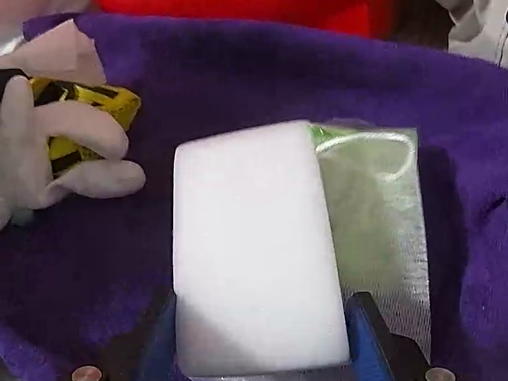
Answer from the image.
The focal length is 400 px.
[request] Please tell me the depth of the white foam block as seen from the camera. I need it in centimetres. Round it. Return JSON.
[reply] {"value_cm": 11}
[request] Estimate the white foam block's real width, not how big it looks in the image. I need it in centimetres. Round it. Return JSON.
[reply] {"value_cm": 5}
